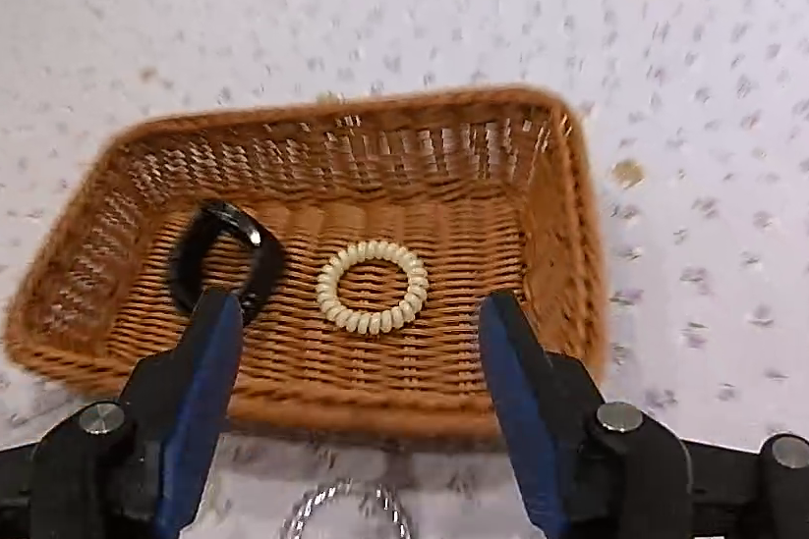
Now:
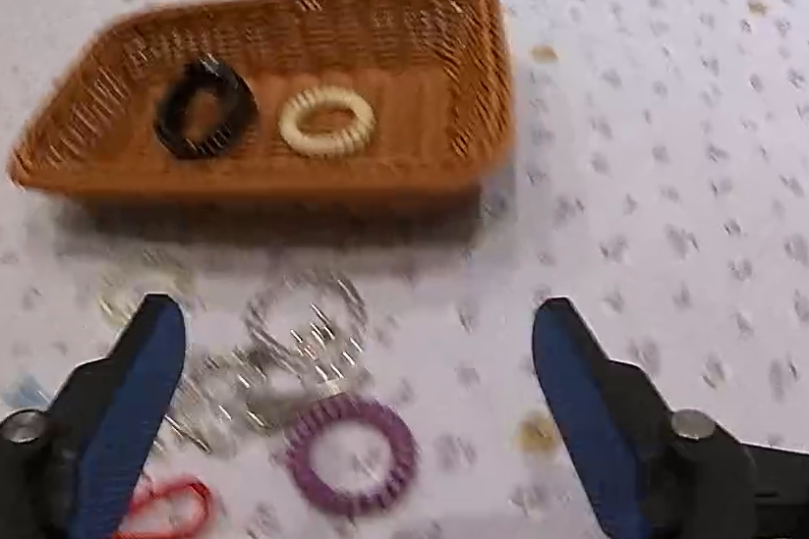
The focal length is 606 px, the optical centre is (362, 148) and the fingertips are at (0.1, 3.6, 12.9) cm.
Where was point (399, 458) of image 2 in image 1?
out of view
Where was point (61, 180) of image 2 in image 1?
[58, 366]
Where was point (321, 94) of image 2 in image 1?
[365, 247]
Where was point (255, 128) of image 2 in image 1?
[286, 284]
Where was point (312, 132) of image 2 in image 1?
[353, 299]
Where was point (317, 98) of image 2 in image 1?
[359, 252]
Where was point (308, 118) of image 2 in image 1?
[349, 278]
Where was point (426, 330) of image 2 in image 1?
out of view
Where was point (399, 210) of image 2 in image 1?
[459, 418]
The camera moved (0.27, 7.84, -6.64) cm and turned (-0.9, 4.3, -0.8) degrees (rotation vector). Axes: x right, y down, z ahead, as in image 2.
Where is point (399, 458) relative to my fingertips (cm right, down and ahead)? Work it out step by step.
In image 1: out of view, so can't triangulate
Depth ≈ 22.0 cm
Right of the camera ≈ 1.5 cm
Down from the camera ≈ 12.4 cm
From the fingertips = (right, down, depth) − fingertips = (1.5, 12.4, 22.0) − (0.1, 3.6, 12.9) = (1.4, 8.8, 9.1) cm
Would closing now pinch that exact spot? no
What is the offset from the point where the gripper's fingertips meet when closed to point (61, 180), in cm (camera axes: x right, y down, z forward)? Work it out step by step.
In image 1: (58, 366)
Lens distortion: too large to triangulate
Depth ≈ 29.9 cm
Right of the camera ≈ -16.3 cm
Down from the camera ≈ 1.7 cm
From the fingertips = (right, down, depth) − fingertips = (-16.3, 1.7, 29.9) − (0.1, 3.6, 12.9) = (-16.4, -1.9, 17.0) cm
Would closing now pinch that exact spot? no
